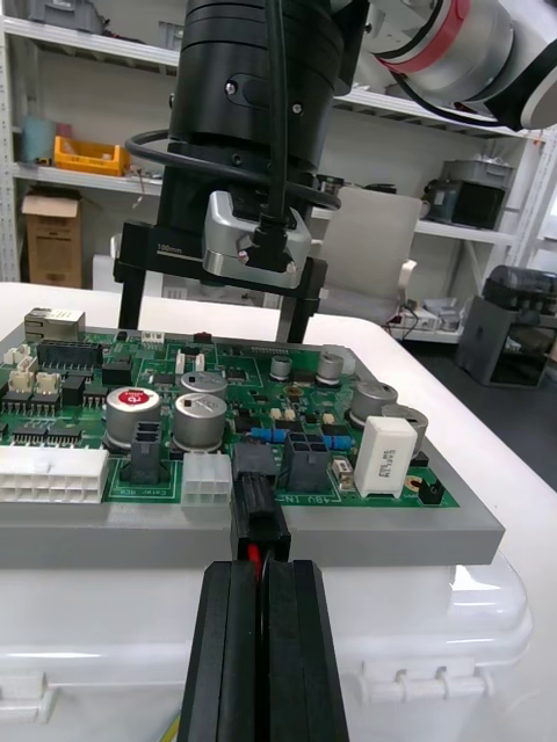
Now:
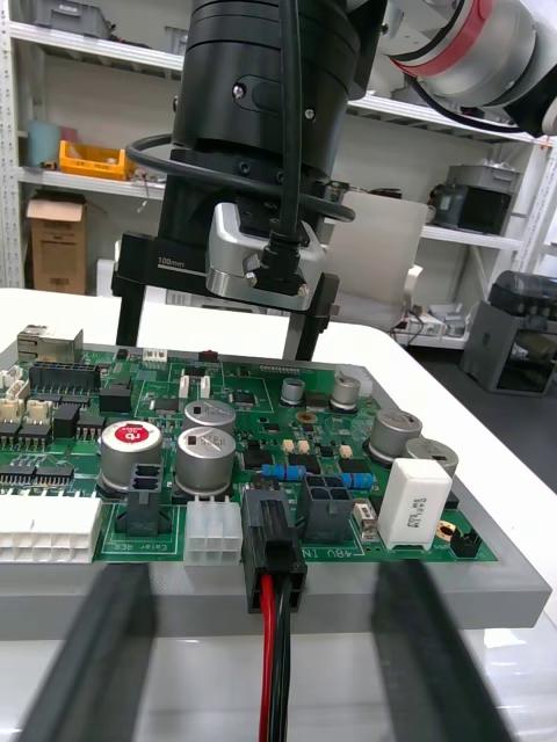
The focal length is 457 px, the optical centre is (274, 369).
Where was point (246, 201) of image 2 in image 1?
[238, 189]
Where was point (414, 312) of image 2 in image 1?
[409, 307]
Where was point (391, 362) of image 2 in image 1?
[383, 352]
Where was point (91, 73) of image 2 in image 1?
[85, 68]
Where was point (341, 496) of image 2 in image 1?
[320, 449]
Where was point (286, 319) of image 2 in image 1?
[277, 310]
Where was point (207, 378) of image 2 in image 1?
[201, 356]
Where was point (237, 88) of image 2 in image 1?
[229, 85]
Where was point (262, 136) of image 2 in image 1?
[253, 129]
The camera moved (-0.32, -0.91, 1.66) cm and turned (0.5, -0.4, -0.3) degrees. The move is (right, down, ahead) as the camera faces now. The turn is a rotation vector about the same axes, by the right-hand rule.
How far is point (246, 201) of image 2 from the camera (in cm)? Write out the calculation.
In image 1: (238, 189)
Lens distortion: small
Without the rotation = (238, 189) rotated by (-0.5, 0.4, 0.3) degrees = (242, 194)
Parallax in y = 194 - 201 = -7 px, too small to triangulate
Depth ≈ 18.2 cm
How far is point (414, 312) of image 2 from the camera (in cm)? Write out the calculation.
In image 1: (409, 307)
Lens distortion: small
Without the rotation = (409, 307) rotated by (-0.5, 0.4, 0.3) degrees = (413, 312)
Parallax in x = 413 - 414 = -1 px, too small to triangulate
Depth ≈ 300.4 cm
